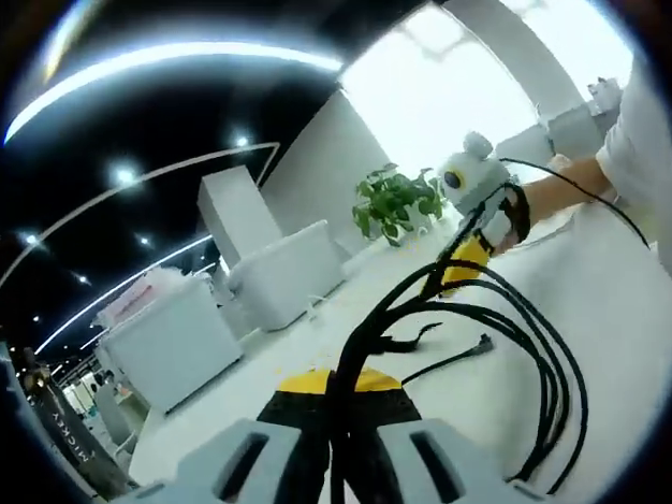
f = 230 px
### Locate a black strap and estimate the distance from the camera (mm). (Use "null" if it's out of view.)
(403, 346), 256 millimeters

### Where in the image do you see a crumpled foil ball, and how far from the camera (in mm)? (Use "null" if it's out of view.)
null

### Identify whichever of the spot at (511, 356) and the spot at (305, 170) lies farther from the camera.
the spot at (305, 170)

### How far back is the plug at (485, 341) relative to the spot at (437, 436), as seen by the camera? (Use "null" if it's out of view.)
128 millimeters

